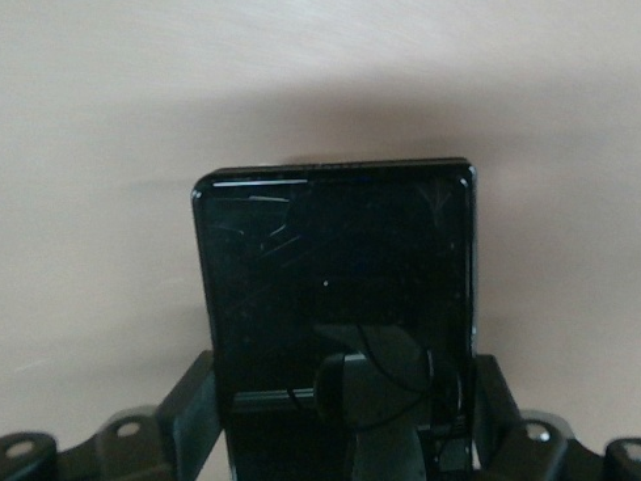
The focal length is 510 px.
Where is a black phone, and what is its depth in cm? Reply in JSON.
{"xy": [337, 265], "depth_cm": 13.1}
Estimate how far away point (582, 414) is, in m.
0.201
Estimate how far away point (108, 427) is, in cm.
11.1
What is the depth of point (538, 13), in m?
0.167
